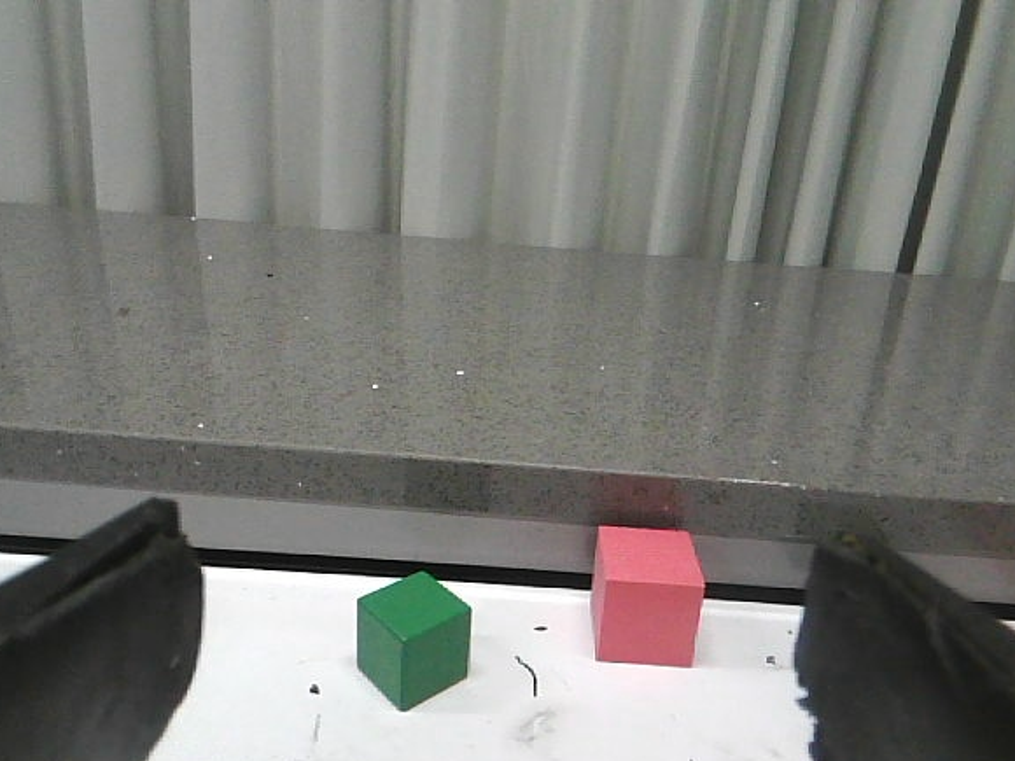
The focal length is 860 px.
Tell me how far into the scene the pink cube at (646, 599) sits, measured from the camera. Roughly 51.0 cm.
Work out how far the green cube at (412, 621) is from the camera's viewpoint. Roughly 47.5 cm.
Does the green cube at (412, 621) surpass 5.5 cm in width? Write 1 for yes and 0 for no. 1
